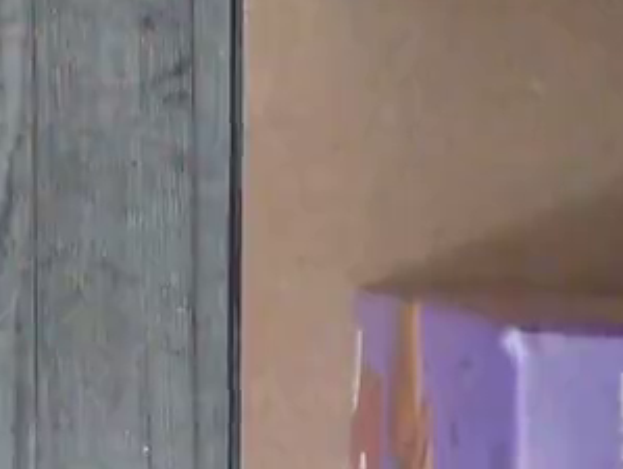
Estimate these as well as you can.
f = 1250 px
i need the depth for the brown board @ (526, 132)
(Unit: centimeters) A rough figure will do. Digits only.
32

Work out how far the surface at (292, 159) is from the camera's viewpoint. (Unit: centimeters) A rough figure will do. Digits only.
32

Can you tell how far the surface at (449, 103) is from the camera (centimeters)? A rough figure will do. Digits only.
32

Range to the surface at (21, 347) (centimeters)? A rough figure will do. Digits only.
38

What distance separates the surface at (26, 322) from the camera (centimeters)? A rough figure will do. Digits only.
38

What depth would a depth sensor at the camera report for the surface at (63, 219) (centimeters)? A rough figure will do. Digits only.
38

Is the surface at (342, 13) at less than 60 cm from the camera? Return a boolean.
true

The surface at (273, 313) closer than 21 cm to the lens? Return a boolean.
false

